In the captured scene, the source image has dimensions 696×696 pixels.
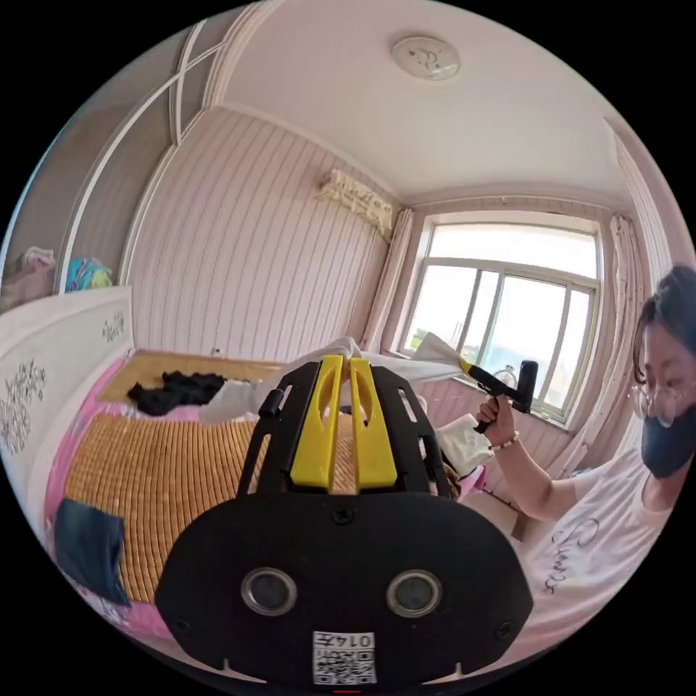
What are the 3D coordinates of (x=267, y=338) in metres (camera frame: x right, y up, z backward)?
(-0.760, 0.165, -1.781)

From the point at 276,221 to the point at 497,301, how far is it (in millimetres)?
2195

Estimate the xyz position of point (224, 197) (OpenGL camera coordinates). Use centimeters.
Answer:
(-95.3, 120.2, -109.0)

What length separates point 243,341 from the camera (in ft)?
5.42

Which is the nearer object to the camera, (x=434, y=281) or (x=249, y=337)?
(x=249, y=337)

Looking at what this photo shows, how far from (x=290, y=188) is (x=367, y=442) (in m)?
1.99

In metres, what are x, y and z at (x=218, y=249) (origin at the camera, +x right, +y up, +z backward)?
(-1.001, 0.815, -1.241)

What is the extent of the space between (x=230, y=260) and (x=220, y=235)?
0.22 metres

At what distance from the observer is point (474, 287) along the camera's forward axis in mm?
1870

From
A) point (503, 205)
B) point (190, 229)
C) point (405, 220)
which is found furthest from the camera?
point (405, 220)

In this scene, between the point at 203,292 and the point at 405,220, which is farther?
the point at 405,220

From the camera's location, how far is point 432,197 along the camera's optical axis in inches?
70.71

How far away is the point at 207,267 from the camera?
1248mm

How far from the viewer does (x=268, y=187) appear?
4.074 ft

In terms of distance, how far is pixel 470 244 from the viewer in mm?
1885

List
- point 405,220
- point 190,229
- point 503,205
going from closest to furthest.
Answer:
point 190,229 → point 503,205 → point 405,220

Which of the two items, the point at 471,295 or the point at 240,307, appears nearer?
the point at 240,307

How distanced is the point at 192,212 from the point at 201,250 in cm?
31.9

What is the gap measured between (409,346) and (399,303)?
55.3cm

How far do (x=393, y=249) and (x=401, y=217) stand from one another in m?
0.43

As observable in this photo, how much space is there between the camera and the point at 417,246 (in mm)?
2095

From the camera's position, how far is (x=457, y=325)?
6.681 ft

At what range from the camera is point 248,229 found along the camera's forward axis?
131.3 centimetres
